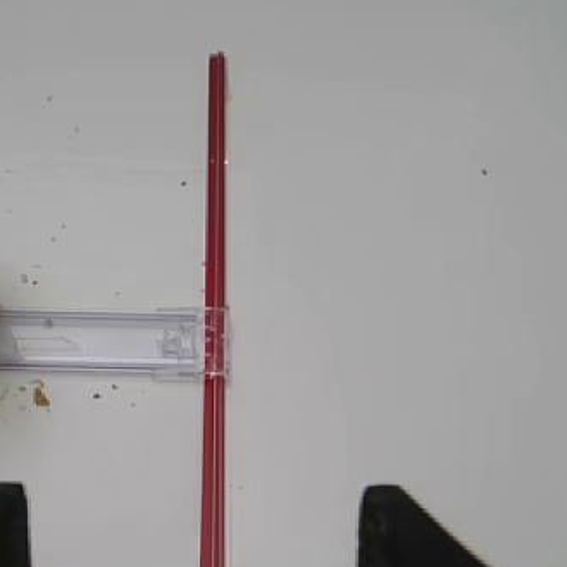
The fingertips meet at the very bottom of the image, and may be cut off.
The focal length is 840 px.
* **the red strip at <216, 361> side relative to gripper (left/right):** right
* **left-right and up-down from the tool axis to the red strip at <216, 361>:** right 12 mm, down 94 mm
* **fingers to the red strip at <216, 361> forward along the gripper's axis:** 267 mm
